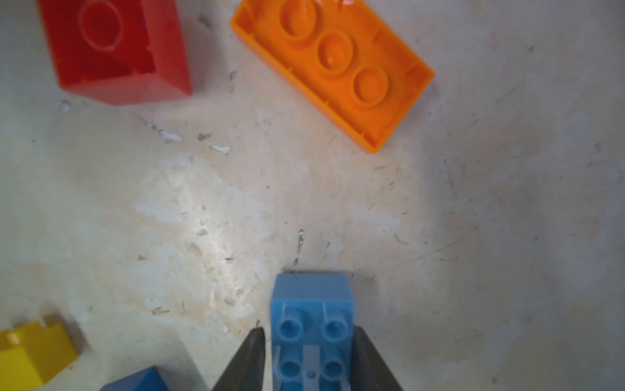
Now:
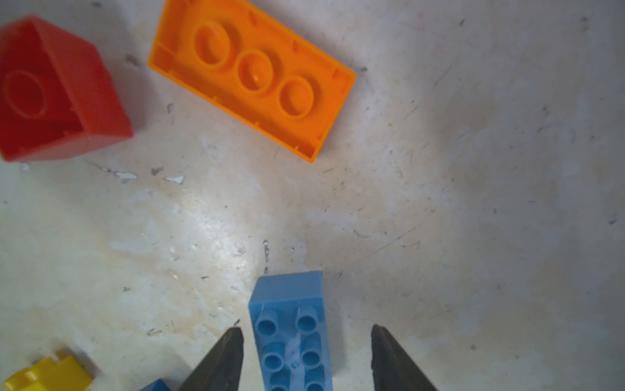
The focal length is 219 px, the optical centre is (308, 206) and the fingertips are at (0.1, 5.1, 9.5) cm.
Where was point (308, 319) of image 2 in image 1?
[336, 326]
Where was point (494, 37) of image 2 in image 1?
[559, 68]
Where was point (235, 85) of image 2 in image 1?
[311, 61]
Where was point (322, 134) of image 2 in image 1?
[390, 125]
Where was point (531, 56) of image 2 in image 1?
[591, 93]
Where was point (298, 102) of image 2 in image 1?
[366, 91]
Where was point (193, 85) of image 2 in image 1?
[271, 53]
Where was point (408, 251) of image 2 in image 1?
[445, 265]
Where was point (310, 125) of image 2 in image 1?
[376, 116]
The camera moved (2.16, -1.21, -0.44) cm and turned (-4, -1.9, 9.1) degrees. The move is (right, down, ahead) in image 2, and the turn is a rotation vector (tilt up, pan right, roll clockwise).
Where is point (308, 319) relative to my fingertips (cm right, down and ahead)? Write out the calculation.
Match in image 1: (336, 326)
Lens distortion: small
With the camera's turn undone = (336, 326) rotated by (4, 1.9, -9.1) degrees = (359, 301)
Parallax in x = 359 - 308 = 51 px
Pixels from centre = 359 - 308 = 51 px
Depth = (focal length * move right - pixels from centre * move ahead) / parallax = (219 * 2.16 - 51 * (-0.44)) / 51 = (473.04 - (-22.44)) / 51 = 495.48 / 51 = 9.7 cm
Right of the camera ~ 0.0 cm
Down from the camera ~ 4.6 cm
Offset = (right, down, depth) - fingertips = (0.0, 4.6, 9.7) - (0.1, 5.1, 9.5) = (-0.1, -0.5, 0.2) cm
Between the fingers? yes
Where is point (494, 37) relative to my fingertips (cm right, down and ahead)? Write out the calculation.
Match in image 1: (559, 68)
Lens distortion: small
With the camera's turn undone = (559, 68) rotated by (4, 1.9, -9.1) degrees = (562, -4)
Parallax in x = 562 - 494 = 68 px
Pixels from centre = 562 - 308 = 254 px
Depth = (focal length * move right - pixels from centre * move ahead) / parallax = (219 * 2.16 - 254 * (-0.44)) / 68 = (473.04 - (-111.76)) / 68 = 584.8 / 68 = 8.6 cm
Right of the camera ~ 7.3 cm
Down from the camera ~ -6.2 cm
Offset = (right, down, depth) - fingertips = (7.3, -6.2, 8.6) - (0.1, 5.1, 9.5) = (7.2, -11.3, -0.9) cm
Between the fingers? no
